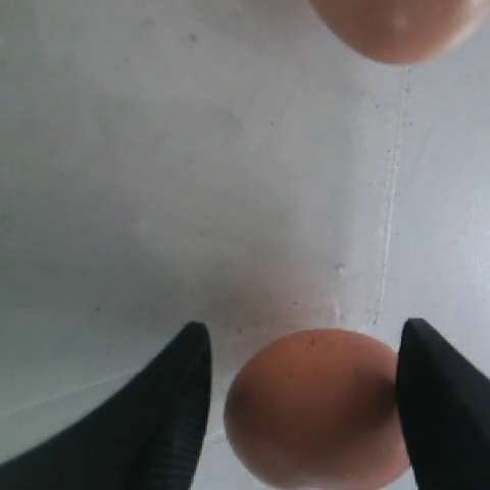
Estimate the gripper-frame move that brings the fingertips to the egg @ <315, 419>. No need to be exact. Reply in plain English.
Seen from the gripper's frame, the fingertips reach the egg @ <315, 419> by moving 2 mm right, 5 mm down and 15 mm back.
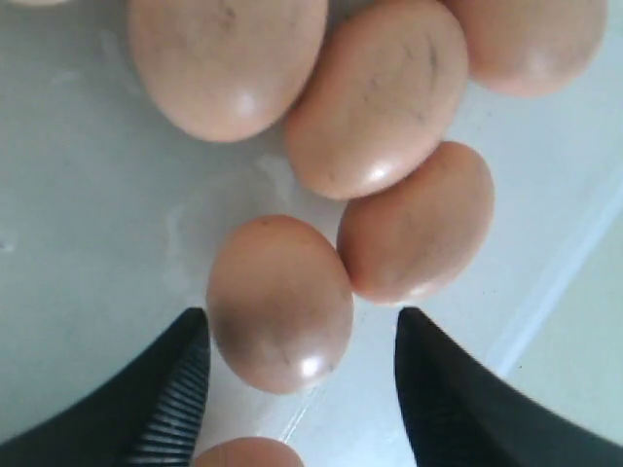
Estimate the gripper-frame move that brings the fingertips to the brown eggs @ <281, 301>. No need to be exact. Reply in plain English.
Seen from the gripper's frame, the fingertips reach the brown eggs @ <281, 301> by moving 7 mm left, 8 mm up and 6 mm forward.
